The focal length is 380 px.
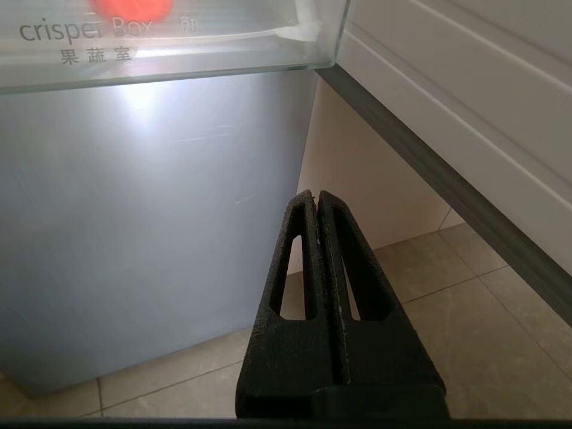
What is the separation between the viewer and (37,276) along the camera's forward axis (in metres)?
0.66

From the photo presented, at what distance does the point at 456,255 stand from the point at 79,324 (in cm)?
118.4

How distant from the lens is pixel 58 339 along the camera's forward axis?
2.627 ft

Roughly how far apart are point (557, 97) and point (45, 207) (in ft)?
2.08

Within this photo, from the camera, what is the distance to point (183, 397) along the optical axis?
3.111ft

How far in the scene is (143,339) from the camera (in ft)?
3.11

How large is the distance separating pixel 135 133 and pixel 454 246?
1199 millimetres

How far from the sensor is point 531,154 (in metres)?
0.24

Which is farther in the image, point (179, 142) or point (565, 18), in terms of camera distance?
point (179, 142)

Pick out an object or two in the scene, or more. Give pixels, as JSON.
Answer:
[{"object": "orange fruit", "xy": [131, 8]}]

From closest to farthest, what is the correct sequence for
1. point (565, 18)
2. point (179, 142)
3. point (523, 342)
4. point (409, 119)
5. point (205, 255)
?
point (565, 18) → point (409, 119) → point (179, 142) → point (205, 255) → point (523, 342)

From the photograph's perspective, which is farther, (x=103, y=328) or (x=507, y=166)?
(x=103, y=328)

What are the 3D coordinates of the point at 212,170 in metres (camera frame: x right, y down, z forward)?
(-0.128, -0.076, 0.665)

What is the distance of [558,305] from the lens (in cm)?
24.4

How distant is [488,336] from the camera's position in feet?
3.80

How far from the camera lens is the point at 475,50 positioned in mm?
254

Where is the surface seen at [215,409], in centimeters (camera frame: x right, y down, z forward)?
(-17.3, 47.8, 93.7)

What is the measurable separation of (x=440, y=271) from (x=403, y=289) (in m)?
0.18
